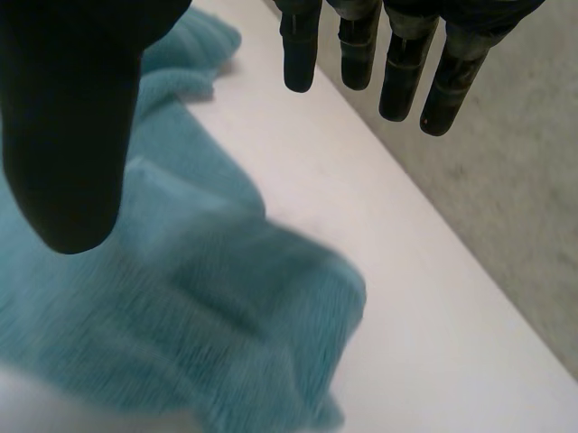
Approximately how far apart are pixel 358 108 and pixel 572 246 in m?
0.429

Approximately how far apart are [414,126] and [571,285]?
1.170 feet

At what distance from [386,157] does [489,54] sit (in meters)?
0.224

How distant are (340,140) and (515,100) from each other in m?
0.273

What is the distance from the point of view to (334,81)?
2.398ft

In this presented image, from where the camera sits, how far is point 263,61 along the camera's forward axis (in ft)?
2.058

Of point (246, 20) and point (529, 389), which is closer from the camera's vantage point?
point (529, 389)

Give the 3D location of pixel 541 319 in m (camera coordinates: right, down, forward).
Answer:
(0.420, 0.175, 0.579)

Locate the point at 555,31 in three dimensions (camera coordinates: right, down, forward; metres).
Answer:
(0.383, -0.259, 0.500)

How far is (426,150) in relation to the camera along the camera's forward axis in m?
0.644

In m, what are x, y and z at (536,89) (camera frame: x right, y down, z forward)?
(0.375, -0.185, 0.526)

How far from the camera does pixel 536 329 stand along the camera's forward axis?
1.919 ft

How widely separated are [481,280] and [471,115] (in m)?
0.276

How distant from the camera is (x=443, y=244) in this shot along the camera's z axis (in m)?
0.591

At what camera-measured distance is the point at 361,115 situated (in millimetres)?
710

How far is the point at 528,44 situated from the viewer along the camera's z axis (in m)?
0.521

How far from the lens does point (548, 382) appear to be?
1.707ft

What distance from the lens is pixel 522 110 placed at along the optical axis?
1.778 feet

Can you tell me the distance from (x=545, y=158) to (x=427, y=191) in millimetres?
185
